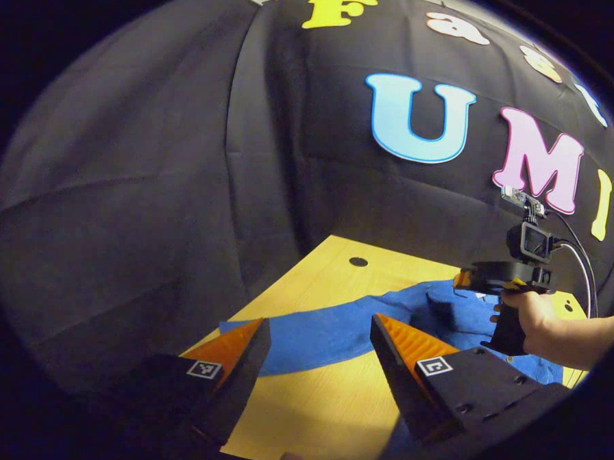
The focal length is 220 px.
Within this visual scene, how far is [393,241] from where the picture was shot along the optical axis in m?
0.68

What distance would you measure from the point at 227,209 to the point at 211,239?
0.439 feet

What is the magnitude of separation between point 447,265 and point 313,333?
1.754ft

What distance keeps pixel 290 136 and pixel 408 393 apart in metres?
0.76

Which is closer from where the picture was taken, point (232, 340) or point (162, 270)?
point (232, 340)

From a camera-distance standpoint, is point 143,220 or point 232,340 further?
point 143,220

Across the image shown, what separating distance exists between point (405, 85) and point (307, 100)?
314mm

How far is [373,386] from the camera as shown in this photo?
0.23 metres

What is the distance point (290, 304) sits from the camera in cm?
40.5

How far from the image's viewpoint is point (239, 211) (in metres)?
0.76

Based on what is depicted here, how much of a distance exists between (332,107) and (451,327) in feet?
2.36

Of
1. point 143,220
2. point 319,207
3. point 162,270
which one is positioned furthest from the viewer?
point 319,207

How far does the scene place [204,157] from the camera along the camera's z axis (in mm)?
611

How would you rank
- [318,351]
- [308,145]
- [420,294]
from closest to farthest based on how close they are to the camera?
[318,351]
[420,294]
[308,145]

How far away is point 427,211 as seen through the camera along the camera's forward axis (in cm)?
58.9

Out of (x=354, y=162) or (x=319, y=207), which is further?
(x=319, y=207)

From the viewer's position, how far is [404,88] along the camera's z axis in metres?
0.46

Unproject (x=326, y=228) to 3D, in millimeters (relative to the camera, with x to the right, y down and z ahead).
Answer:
(70, -7, 784)

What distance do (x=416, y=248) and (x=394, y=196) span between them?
0.21 meters

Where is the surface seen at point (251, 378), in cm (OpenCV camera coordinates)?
(-3.1, 9.0, 8.9)

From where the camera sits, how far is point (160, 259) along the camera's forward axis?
1.770 feet

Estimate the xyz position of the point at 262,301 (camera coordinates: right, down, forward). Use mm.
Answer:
(-88, 159, 404)

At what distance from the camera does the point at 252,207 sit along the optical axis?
0.77 metres
